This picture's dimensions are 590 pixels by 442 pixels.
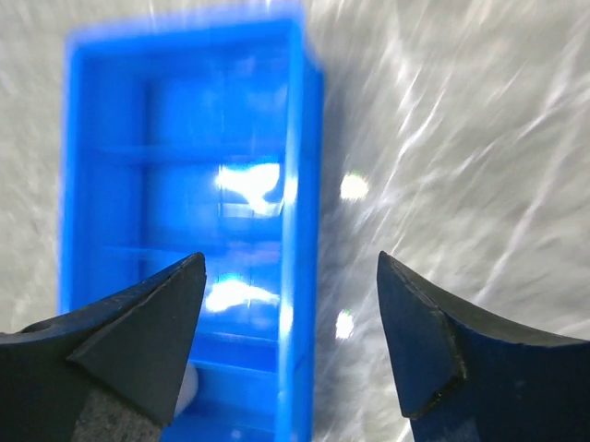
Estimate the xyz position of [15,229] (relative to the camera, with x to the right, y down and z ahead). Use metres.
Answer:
(-0.329, 0.010, 0.428)

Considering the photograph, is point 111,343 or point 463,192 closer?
point 111,343

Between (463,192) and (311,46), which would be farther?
(311,46)

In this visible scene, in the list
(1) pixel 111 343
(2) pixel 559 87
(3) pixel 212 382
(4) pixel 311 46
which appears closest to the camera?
(1) pixel 111 343

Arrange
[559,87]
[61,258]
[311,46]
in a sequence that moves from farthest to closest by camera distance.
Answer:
[311,46]
[61,258]
[559,87]

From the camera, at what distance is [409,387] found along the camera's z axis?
10.4cm

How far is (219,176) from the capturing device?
0.343 meters

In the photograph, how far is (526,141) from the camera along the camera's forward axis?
0.272 metres

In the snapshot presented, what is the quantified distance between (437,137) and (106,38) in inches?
10.72

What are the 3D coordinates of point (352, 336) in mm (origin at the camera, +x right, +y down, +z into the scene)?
(49, 99, 311)

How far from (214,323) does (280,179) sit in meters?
0.149

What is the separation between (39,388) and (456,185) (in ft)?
0.950

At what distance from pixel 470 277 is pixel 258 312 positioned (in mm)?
183

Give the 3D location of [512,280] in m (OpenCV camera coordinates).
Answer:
(0.168, 0.046, 0.275)

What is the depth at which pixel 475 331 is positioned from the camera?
0.071 meters

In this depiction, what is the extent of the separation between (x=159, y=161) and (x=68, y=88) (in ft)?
0.312

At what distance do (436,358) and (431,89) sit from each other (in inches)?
10.37

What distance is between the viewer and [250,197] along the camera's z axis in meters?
0.334

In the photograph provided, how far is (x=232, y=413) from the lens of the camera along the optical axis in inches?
13.38

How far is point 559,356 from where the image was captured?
44 mm

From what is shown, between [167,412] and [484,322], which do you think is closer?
[484,322]

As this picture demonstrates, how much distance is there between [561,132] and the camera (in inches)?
10.43

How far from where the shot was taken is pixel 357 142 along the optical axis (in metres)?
0.310
